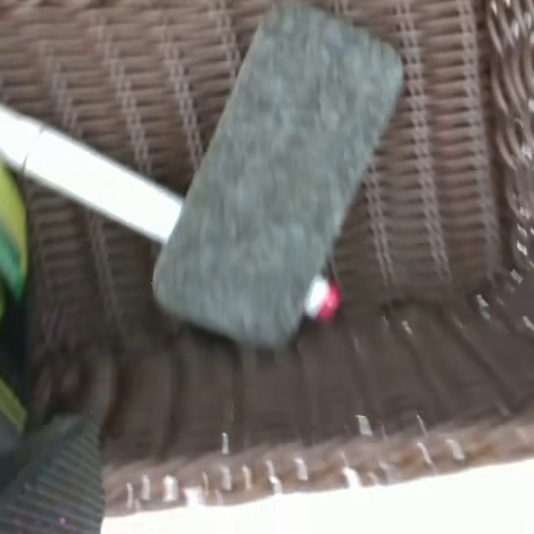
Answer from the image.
How far does the camera sit from the black eraser block in centimeters?
=> approx. 22.4 cm
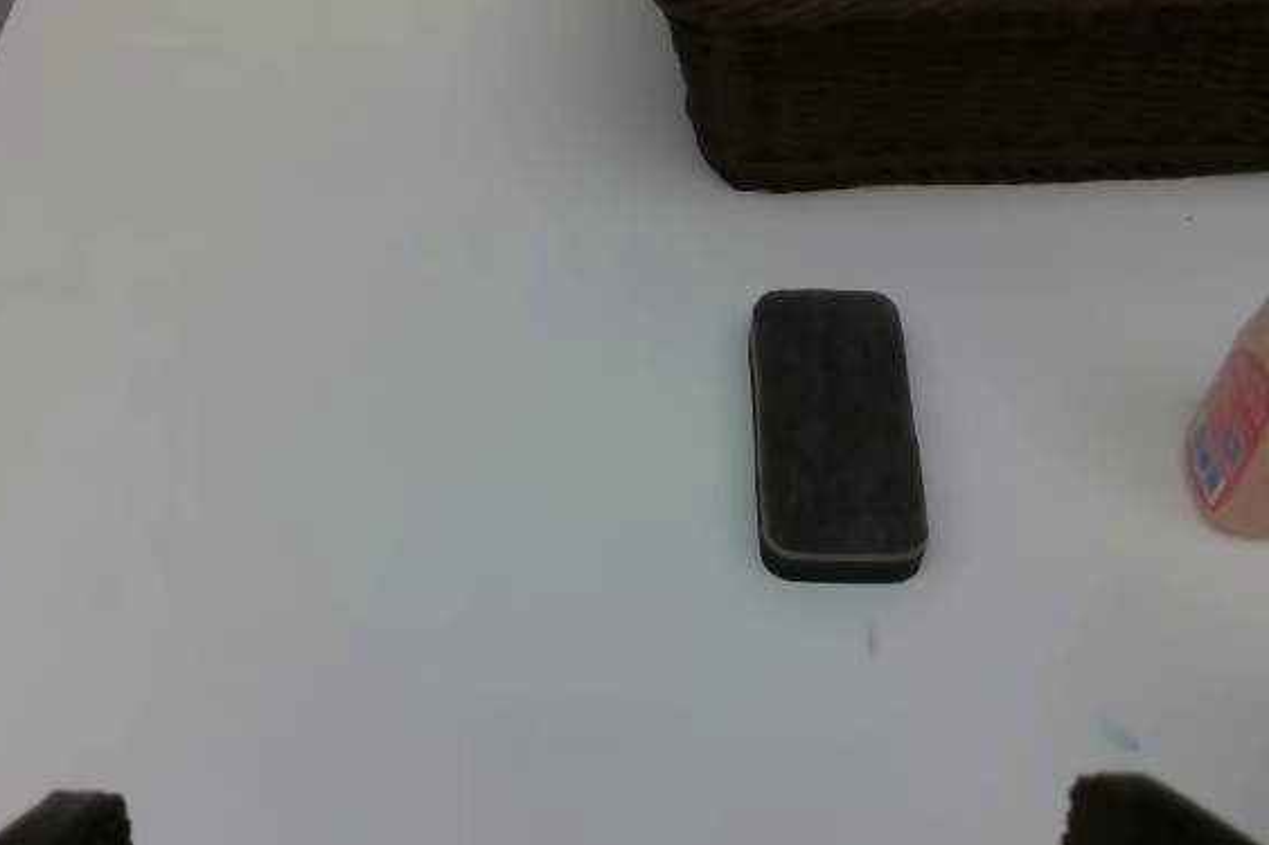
How far does the camera sit from the eraser in centimeters?
=> approx. 43.8 cm
